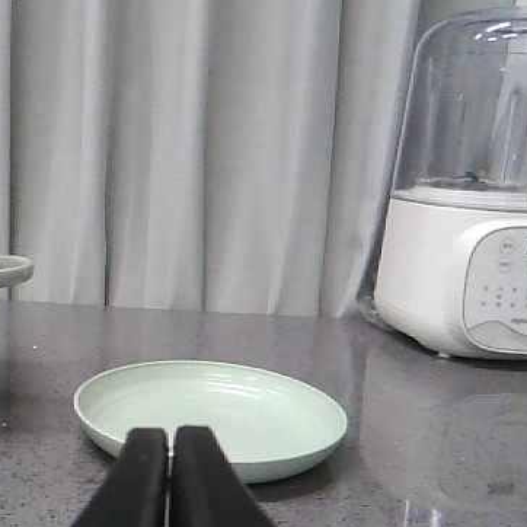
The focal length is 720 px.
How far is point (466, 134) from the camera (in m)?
0.823
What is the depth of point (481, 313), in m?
0.736
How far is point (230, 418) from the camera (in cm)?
55.5
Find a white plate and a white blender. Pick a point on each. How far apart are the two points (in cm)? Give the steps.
White plate: pixel (275, 425), depth ≈ 54.2 cm
White blender: pixel (491, 264), depth ≈ 72.5 cm
Difference across the image ≈ 27.5 cm
Depth difference = 72.5 - 54.2 = 18.3 cm
Straight-line distance = sqrt(difference across the image^2 + depth difference^2) = sqrt(27.5^2 + 18.3^2) = 33.0 cm
